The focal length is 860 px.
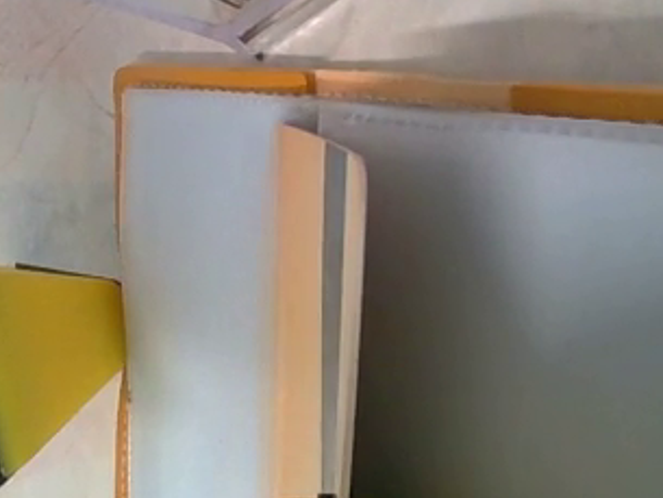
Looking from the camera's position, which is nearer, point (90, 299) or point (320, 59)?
point (320, 59)

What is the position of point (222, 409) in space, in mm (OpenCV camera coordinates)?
(-17, 26, 137)

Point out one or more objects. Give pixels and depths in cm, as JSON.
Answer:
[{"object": "card holder", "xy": [574, 357], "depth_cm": 8.2}]

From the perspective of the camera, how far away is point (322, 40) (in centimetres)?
12.0

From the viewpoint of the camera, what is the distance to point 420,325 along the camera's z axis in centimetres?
9.8

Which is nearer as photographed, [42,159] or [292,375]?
[292,375]

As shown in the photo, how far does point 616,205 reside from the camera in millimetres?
78

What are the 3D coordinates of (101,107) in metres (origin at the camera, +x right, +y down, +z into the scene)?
(-0.048, -0.030, 0.178)

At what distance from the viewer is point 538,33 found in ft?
0.30

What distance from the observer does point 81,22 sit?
18.2 centimetres

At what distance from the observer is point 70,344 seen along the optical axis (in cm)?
15.1

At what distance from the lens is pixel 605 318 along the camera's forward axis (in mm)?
79

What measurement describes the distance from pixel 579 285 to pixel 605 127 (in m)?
0.01

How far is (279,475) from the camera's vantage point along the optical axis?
12.5cm

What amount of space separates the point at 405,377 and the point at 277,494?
0.122ft

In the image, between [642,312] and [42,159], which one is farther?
[42,159]

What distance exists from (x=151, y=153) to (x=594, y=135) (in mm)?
90
